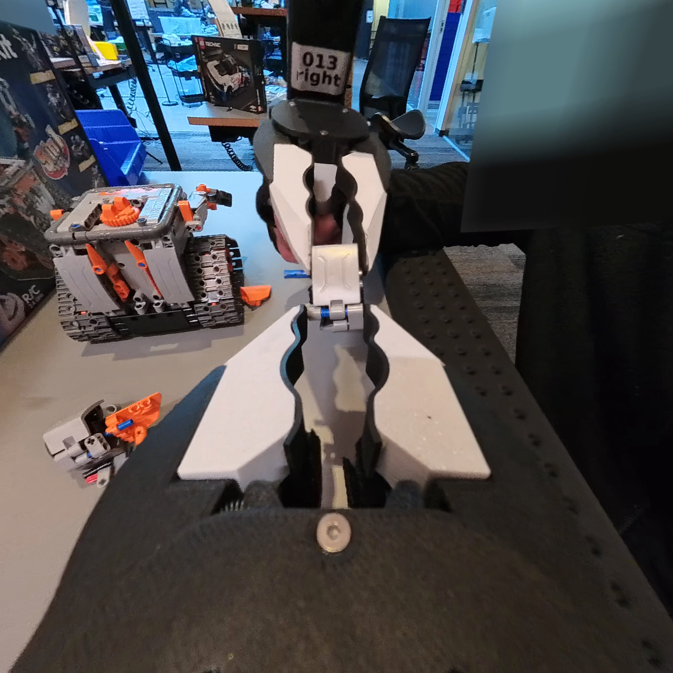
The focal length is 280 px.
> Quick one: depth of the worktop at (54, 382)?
25.7 cm
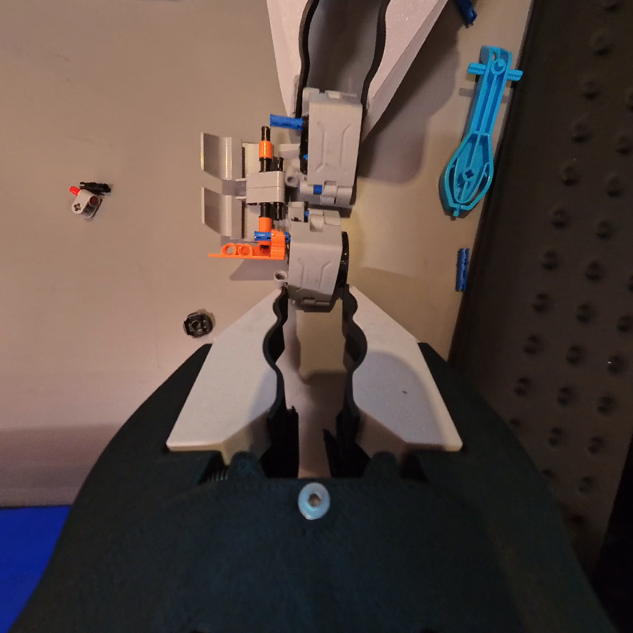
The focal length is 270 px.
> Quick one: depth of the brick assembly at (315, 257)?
12.5 cm
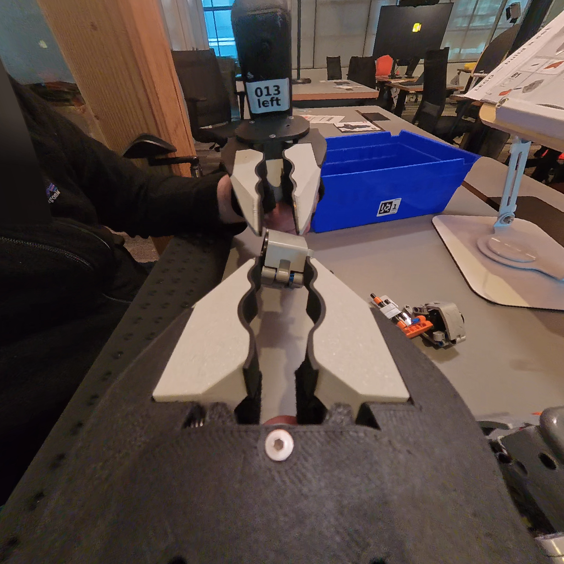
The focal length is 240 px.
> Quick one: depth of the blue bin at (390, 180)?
37.6 cm
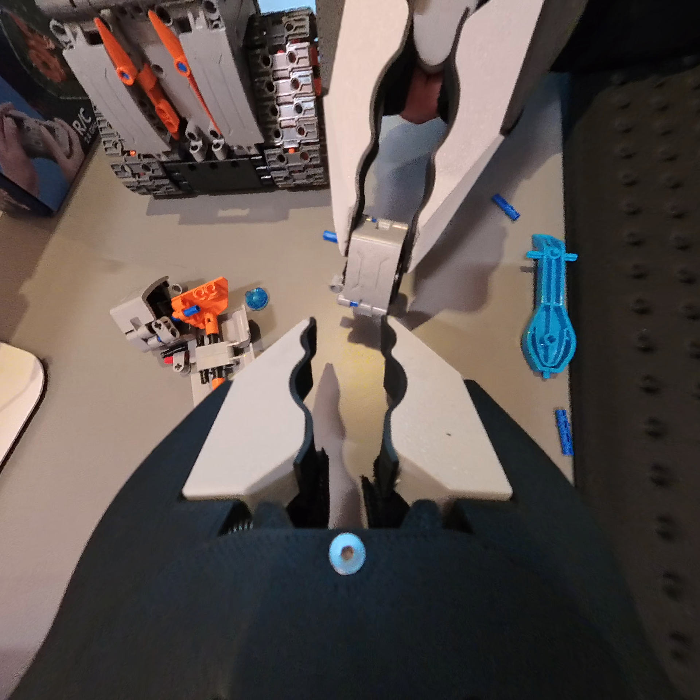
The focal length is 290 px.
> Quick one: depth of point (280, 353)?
10.6 cm
